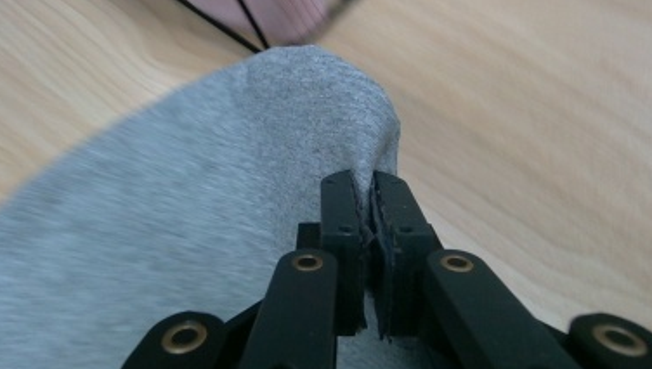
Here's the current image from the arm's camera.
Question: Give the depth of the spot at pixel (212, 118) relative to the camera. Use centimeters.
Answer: 17.9

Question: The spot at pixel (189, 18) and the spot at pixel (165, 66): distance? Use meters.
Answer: 0.035

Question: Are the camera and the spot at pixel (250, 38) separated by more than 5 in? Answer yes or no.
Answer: Yes

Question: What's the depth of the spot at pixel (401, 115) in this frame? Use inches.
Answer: 7.1

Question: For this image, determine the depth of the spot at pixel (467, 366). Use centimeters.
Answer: 5.2

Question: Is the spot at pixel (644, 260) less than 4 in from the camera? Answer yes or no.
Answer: No

